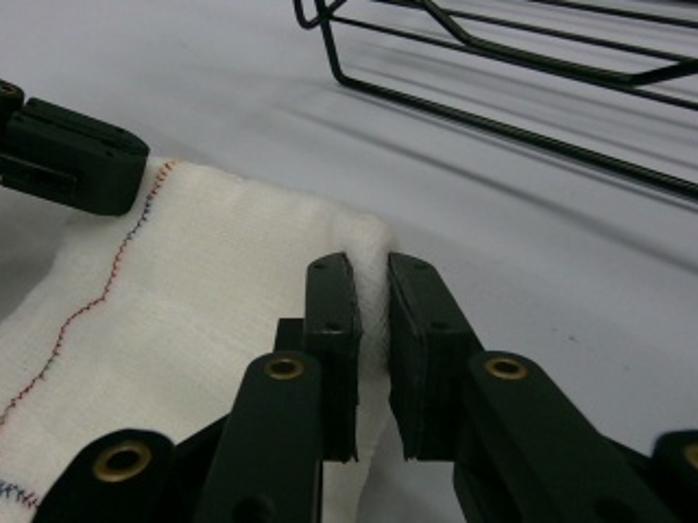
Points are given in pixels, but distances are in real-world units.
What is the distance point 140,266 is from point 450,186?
0.364 feet

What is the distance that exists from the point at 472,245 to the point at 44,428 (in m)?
0.136

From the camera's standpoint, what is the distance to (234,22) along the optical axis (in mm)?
274

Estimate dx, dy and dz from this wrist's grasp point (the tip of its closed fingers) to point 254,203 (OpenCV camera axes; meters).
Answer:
(-0.030, -0.023, 0.022)

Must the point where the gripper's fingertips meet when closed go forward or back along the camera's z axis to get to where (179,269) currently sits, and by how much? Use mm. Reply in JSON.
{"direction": "forward", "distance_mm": 28}

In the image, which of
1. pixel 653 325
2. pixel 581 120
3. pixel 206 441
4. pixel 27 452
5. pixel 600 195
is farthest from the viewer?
pixel 581 120

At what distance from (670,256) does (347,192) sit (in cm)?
10.6

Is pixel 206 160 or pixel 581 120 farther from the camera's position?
pixel 206 160

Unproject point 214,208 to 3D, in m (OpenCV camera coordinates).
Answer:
(-0.041, -0.016, 0.143)

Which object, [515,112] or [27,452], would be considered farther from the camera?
[515,112]

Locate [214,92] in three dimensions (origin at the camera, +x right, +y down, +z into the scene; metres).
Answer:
(-0.068, -0.086, 0.236)

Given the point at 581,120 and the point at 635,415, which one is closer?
the point at 635,415

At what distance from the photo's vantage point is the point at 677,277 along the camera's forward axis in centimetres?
14.2

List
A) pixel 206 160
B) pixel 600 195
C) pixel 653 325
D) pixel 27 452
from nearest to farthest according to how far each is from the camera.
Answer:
pixel 27 452, pixel 653 325, pixel 600 195, pixel 206 160

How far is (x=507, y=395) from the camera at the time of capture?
0.205 ft

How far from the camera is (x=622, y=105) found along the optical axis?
18.4 centimetres

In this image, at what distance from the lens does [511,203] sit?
16.7 centimetres

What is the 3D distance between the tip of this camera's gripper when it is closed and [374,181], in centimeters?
8.0

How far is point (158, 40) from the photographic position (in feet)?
0.912

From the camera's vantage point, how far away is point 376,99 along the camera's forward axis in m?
0.211

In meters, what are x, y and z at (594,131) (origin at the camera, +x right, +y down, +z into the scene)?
(0.091, -0.048, 0.179)

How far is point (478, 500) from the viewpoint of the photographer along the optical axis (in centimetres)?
6.6

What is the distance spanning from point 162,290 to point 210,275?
0.058ft

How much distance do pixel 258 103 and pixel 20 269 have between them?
0.417 ft

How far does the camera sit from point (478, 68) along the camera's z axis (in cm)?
21.1

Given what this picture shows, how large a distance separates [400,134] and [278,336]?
0.135 m

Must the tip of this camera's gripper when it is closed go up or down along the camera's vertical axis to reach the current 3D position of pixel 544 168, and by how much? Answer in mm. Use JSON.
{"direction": "up", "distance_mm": 40}
